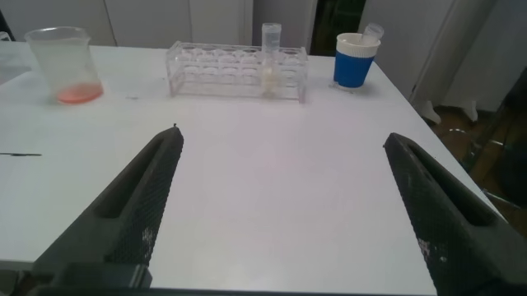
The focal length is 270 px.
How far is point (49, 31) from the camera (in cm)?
41.7
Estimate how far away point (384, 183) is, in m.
0.322
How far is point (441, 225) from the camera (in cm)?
8.3
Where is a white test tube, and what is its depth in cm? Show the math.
Position in the image: (270, 56)
Opposite edges: (270, 97), (271, 23)
Size in the image = √((271 − 270)² + (97 − 23)²) = 74 px
True size ≈ 12.1 cm
Distance = focal length × true size / size in the image = 270 × 12.1 / 74 = 44.1 cm
